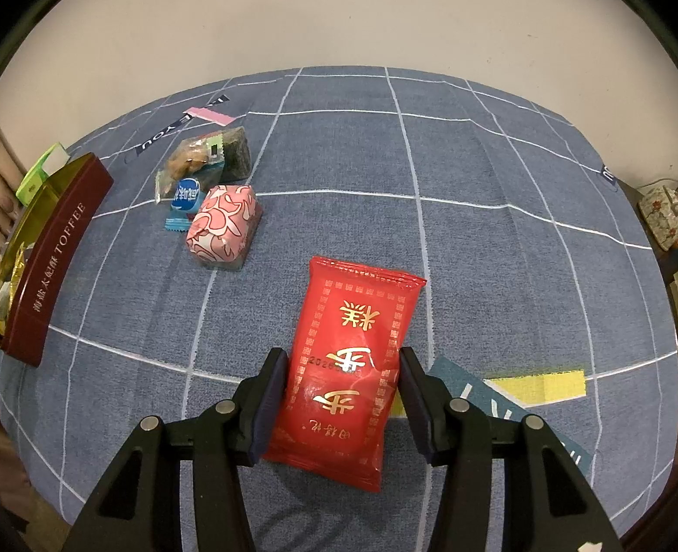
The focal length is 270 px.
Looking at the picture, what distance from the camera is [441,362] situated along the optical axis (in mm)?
121

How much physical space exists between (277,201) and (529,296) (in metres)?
0.177

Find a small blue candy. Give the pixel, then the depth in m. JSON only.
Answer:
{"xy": [185, 196], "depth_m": 0.156}

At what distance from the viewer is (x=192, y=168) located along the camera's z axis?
6.12 inches

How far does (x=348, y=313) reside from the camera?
0.397 ft

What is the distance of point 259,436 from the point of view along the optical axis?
6.9cm

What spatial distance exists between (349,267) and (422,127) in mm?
180

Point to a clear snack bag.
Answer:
[207,161]

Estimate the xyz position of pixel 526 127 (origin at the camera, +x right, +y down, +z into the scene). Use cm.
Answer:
(23.8, -19.3, 24.1)

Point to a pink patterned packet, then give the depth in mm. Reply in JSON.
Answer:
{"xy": [224, 226], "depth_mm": 138}

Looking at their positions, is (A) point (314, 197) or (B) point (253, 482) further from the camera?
(A) point (314, 197)

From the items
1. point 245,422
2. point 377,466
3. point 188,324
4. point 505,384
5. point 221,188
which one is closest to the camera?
point 245,422

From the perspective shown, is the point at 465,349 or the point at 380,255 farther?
the point at 380,255

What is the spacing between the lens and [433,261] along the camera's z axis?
149mm

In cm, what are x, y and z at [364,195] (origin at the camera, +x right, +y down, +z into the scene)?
(1.7, -5.4, 17.5)

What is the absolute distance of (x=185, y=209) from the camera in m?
0.158

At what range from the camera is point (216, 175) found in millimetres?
167

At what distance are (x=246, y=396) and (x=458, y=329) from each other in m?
0.107

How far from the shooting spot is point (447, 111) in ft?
0.789

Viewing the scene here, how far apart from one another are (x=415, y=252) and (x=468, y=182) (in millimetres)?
87
